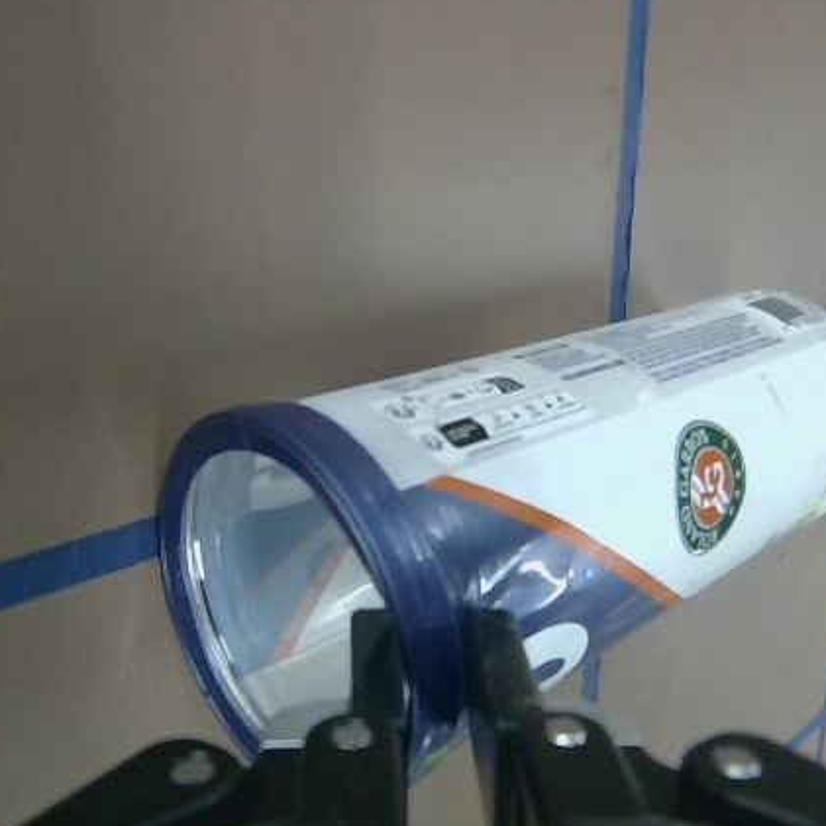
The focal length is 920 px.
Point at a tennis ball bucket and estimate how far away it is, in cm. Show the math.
Position in the image: (569, 483)
Edges: (494, 356), (566, 671)
Apparent span = √((566 - 494)² + (671 - 356)²) = 323 px
True span ≈ 6.4 cm
Depth = focal length × true span / apparent span = 920 × 6.4 / 323 = 18.2 cm
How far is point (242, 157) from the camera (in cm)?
19.2
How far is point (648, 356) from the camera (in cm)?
20.4
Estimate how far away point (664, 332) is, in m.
0.216
